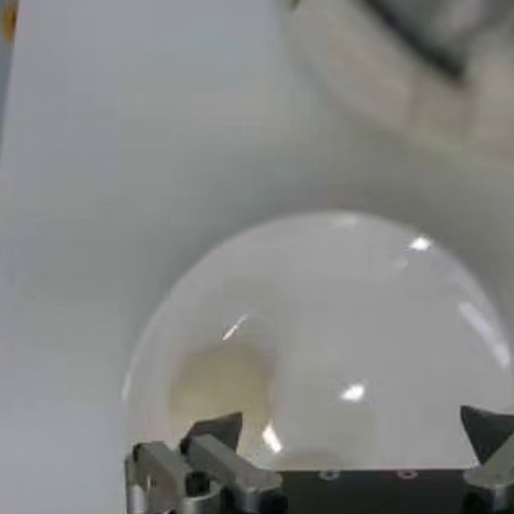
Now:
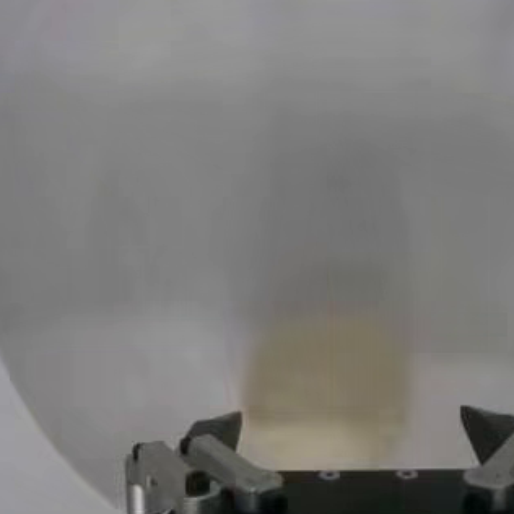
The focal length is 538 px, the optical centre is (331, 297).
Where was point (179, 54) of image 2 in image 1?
[249, 302]
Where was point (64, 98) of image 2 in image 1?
[181, 328]
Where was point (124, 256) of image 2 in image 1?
[200, 414]
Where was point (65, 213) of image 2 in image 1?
[172, 389]
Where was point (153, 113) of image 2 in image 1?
[229, 334]
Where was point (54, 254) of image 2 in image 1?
[162, 412]
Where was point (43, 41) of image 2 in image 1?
[176, 300]
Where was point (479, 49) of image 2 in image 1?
[426, 308]
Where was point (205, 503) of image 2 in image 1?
on the gripper
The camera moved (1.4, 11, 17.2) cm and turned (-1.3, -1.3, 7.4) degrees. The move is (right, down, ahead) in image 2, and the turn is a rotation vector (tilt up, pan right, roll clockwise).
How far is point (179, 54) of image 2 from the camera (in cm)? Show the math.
Same point in image 1: (249, 302)
Lens distortion: small
With the camera's turn undone = (249, 302) rotated by (1.3, 1.3, -7.4) degrees = (262, 300)
Disparity in y = 300 - 54 = 246 px
Pixels from centre = 300 - 297 = 3 px
Depth = (focal length * move down - pixels from centre * move ahead) / disparity = (538 * 11 - 3 * 17.2) / 246 = (5918 - 51.6) / 246 = 5866.4 / 246 = 23.8 cm
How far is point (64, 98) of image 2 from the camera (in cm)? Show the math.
Same point in image 1: (181, 328)
Lens distortion: small
With the camera's turn undone = (181, 328) rotated by (1.3, 1.3, -7.4) degrees = (199, 334)
Disparity in y = 334 - 98 = 236 px
Pixels from centre = 334 - 297 = 37 px
Depth = (focal length * move down - pixels from centre * move ahead) / disparity = (538 * 11 - 37 * 17.2) / 236 = (5918 - 636.4) / 236 = 5281.6 / 236 = 22.4 cm
